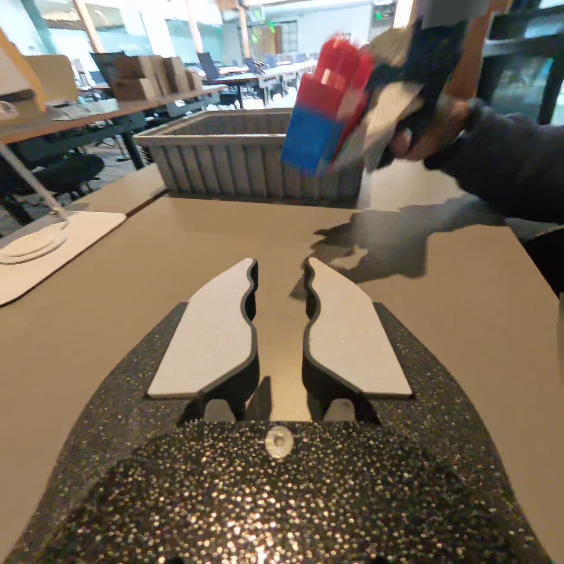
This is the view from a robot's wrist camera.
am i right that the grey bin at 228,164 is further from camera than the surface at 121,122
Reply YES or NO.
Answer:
NO
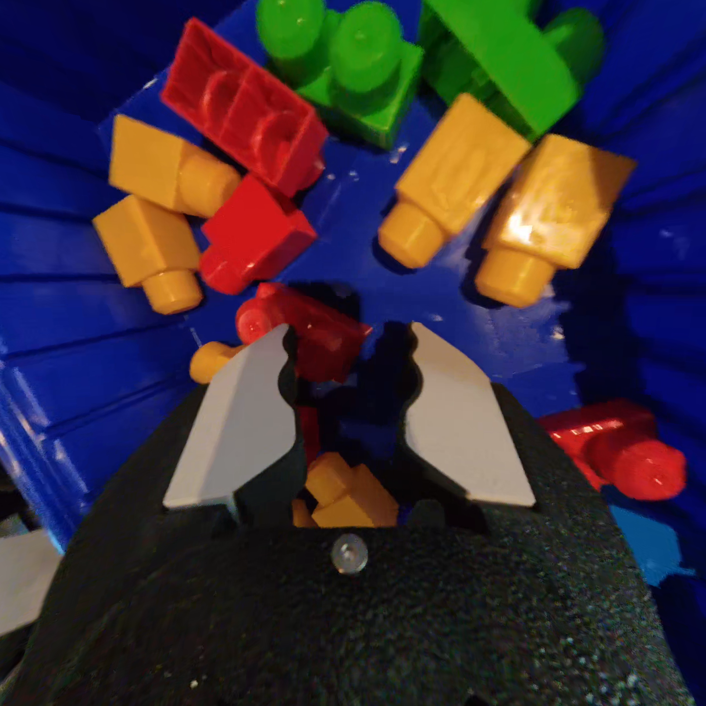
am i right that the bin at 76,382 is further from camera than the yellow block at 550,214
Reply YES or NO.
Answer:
YES
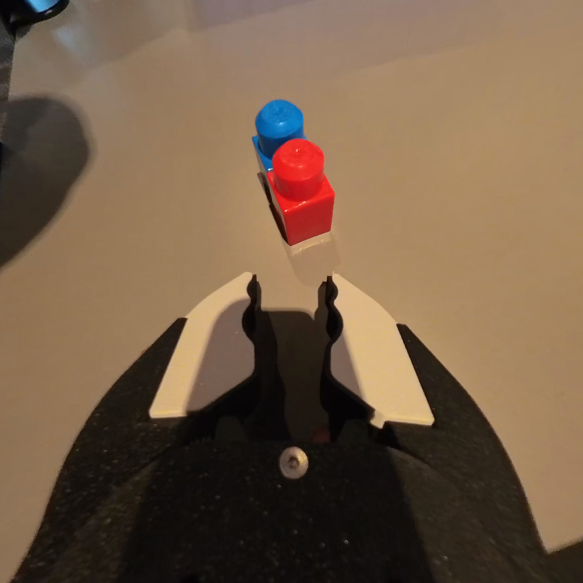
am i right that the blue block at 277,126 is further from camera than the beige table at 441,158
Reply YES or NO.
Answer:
NO
